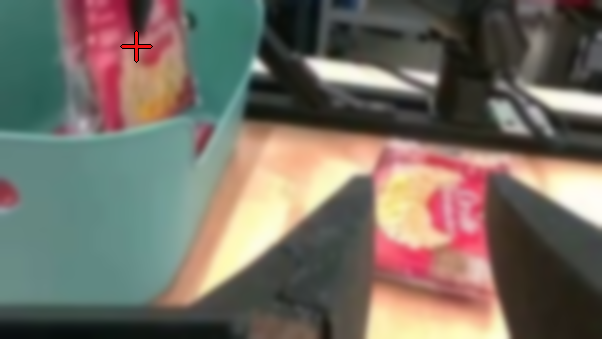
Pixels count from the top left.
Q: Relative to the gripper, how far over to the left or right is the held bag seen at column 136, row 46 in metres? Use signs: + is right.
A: -0.149
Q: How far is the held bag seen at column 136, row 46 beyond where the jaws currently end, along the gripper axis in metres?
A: 0.210
